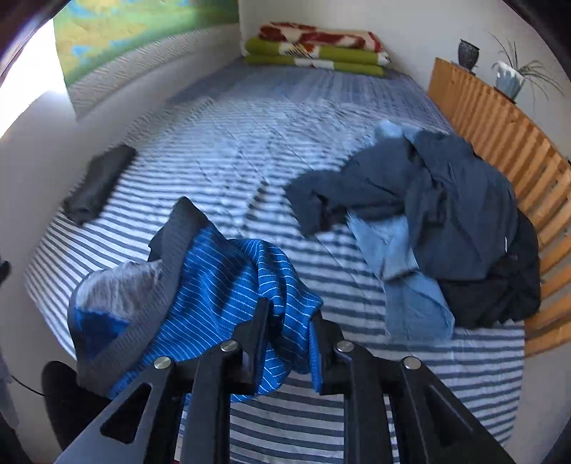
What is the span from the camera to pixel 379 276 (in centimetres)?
28.2

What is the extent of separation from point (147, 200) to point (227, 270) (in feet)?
1.38

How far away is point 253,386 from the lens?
0.06 meters

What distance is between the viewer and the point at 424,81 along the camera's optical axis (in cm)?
91.4

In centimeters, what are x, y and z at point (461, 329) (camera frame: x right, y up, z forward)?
(27.3, -12.9, 24.4)

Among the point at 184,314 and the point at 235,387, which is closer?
the point at 235,387

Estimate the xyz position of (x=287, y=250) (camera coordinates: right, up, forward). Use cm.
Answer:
(0.2, -0.5, 33.3)

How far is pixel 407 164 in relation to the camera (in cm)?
26.4

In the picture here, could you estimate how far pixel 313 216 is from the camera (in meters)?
0.34

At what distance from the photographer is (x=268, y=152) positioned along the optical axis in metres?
0.47

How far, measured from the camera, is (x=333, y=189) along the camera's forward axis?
0.32 metres

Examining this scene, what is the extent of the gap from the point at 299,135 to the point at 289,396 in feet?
1.75

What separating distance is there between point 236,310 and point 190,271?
0.134 ft

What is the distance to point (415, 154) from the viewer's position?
10.42 inches

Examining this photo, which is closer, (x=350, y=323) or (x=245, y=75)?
(x=350, y=323)

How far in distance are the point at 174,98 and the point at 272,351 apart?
120.8 cm

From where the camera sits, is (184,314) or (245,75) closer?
(184,314)
